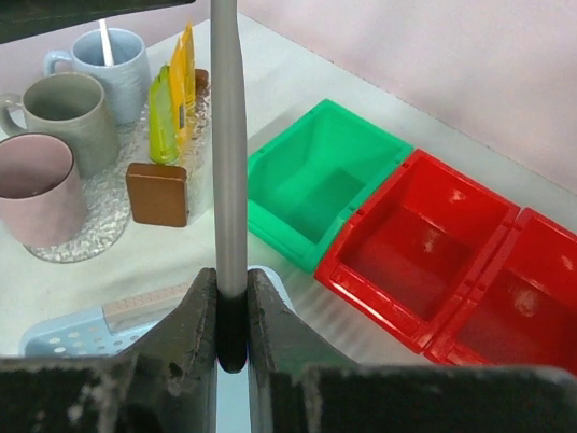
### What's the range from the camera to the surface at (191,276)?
about 47.0 cm

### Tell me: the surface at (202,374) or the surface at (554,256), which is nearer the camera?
the surface at (202,374)

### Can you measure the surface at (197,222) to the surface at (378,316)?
about 21.8 cm

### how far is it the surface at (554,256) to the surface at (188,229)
about 37.4 cm

